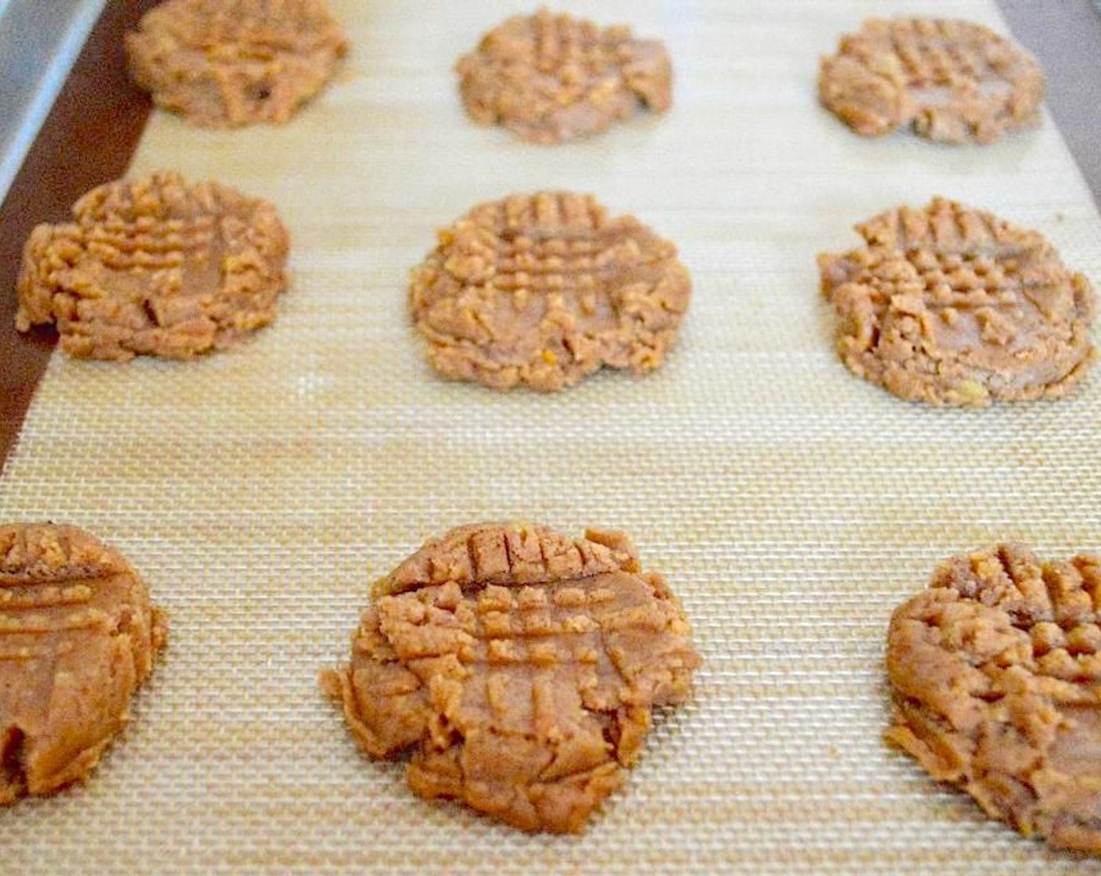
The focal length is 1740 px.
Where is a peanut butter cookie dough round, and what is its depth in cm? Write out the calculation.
Location: (517, 669)
Edges: (335, 698), (688, 643)
Size in pixels = √((688 − 335)² + (698 − 643)²) = 357 px
Real size ≈ 6.0 cm
Distance from the camera = focal length × real size ÷ size in pixels = 1740 × 6.0 ÷ 357 = 29.2 cm
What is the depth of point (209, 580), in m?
0.320
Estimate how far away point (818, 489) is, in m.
0.338
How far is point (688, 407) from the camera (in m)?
0.354
